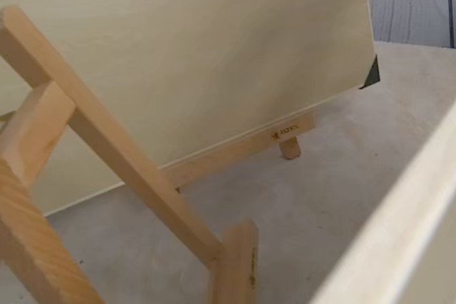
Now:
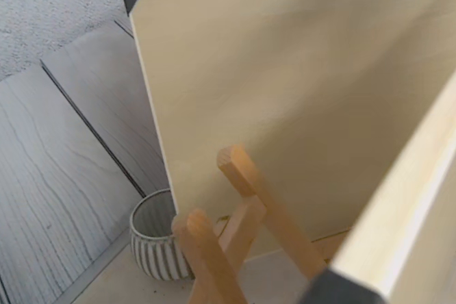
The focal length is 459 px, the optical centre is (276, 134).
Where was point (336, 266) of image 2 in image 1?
on the gripper
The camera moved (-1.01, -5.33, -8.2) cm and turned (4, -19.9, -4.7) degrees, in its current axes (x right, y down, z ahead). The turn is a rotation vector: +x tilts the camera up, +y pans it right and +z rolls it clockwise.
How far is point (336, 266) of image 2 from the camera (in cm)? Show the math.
Match in image 1: it moves with the camera, so can't triangulate
Depth by eye ~ 7.7 cm
